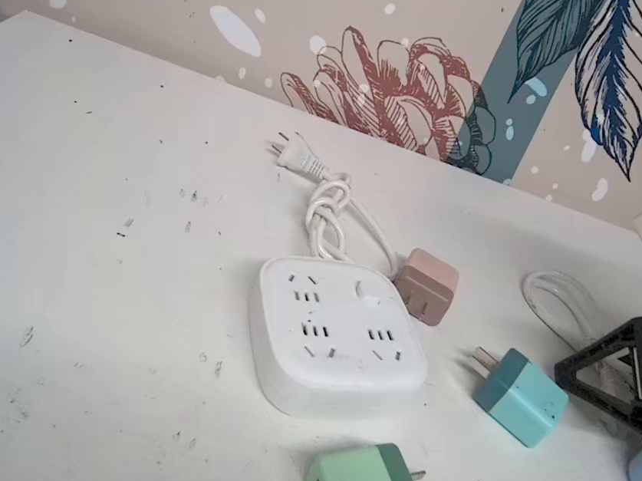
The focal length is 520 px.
Q: Length of the plug at 520,396 (longest side)?
A: 7.2 centimeters
Q: Looking at the picture, what's the actual width of the plug at 520,396?
A: 4.1 centimeters
